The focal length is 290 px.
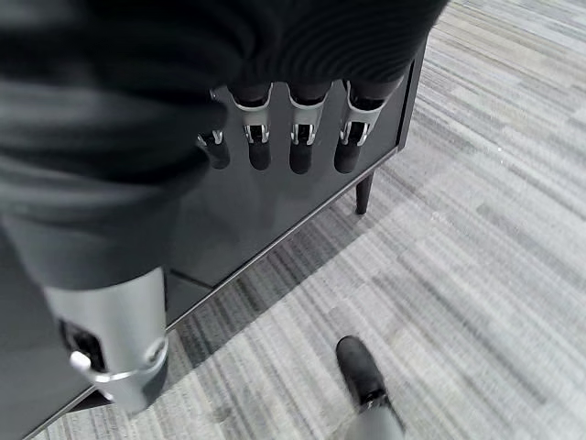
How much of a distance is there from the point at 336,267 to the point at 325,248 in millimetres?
54

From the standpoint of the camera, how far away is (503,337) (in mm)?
532

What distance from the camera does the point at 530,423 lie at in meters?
0.472

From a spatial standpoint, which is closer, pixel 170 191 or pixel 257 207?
pixel 170 191

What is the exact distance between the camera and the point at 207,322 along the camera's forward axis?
693 mm

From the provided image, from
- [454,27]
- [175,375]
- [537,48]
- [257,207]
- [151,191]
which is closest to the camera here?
[151,191]

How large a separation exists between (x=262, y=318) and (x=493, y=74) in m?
0.933

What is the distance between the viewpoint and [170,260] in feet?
1.113

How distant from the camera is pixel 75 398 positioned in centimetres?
42.9

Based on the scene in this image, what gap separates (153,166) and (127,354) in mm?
53

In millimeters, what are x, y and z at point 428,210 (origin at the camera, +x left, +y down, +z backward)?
(-349, -55, -683)

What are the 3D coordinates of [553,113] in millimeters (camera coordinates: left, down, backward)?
(-693, -305, -727)

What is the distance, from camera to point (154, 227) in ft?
0.230

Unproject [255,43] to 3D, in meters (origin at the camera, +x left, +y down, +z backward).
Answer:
(0.005, -0.044, -0.067)

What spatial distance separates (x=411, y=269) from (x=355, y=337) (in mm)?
190

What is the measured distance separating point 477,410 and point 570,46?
1.020 metres

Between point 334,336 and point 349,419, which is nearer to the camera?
point 349,419

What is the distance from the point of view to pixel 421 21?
0.232ft

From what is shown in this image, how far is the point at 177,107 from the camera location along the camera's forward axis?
0.060 meters

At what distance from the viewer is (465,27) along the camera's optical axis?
931 millimetres

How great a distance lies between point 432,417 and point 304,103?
1.940 feet

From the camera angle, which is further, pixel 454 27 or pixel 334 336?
pixel 454 27

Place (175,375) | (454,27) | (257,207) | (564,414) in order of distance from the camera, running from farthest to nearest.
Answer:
1. (454,27)
2. (175,375)
3. (564,414)
4. (257,207)
